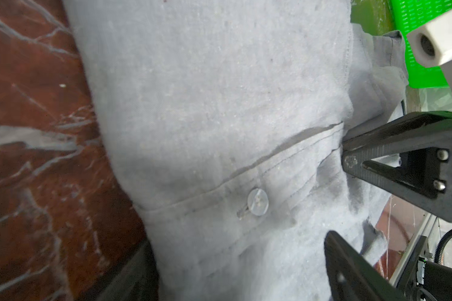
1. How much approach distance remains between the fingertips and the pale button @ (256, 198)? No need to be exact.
Approximately 2 centimeters.
